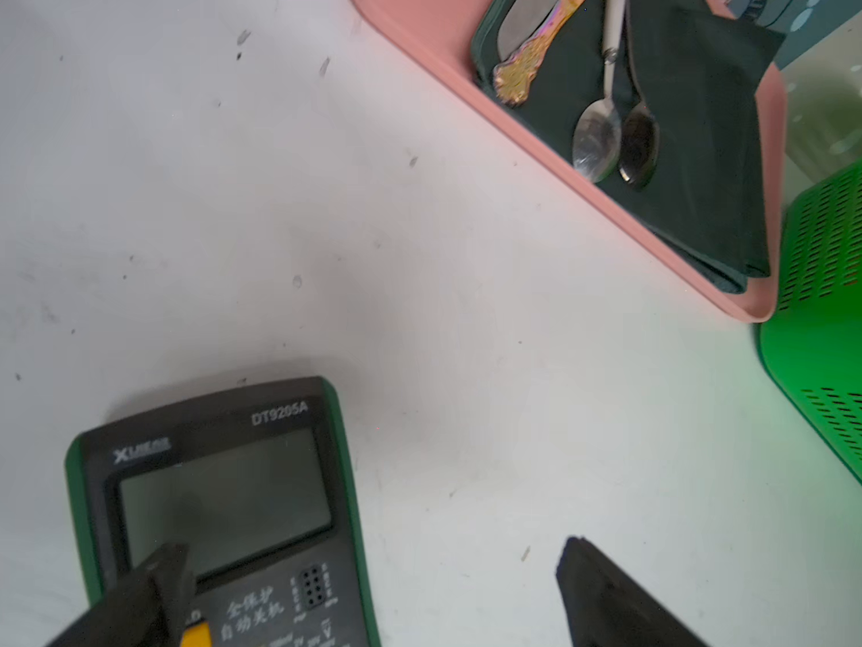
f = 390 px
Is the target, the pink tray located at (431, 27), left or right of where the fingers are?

Right

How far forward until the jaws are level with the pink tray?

8.5 inches

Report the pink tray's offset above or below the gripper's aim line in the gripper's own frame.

Up by 5.4 inches

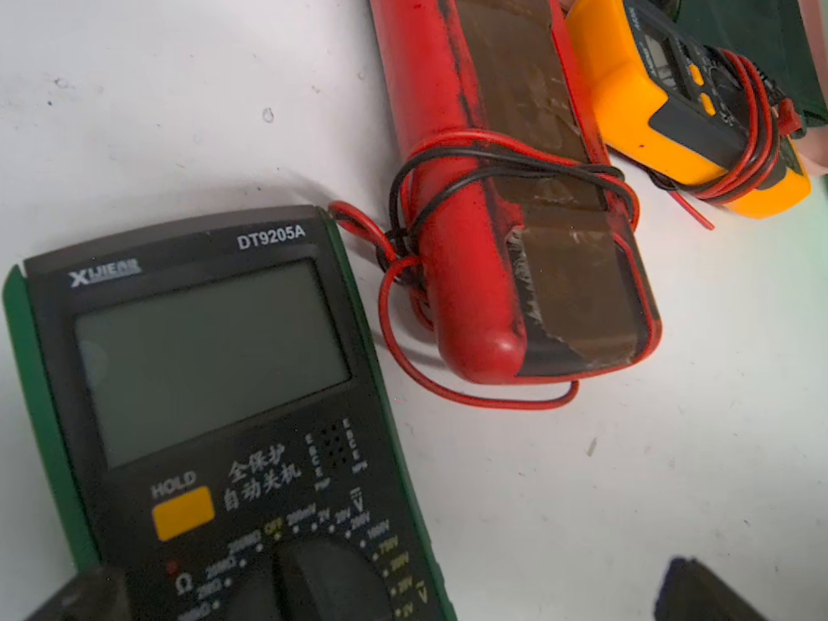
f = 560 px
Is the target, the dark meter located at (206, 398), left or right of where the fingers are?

Left

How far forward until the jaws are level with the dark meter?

1.9 inches

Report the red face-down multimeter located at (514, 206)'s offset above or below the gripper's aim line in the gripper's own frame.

Up by 1.0 inches

